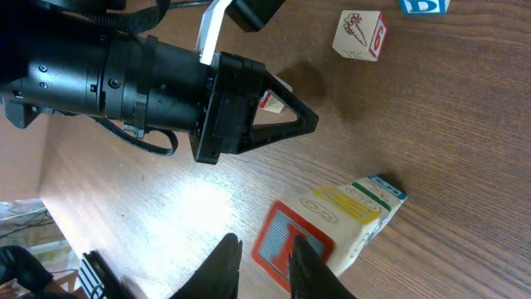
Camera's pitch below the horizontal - 55°
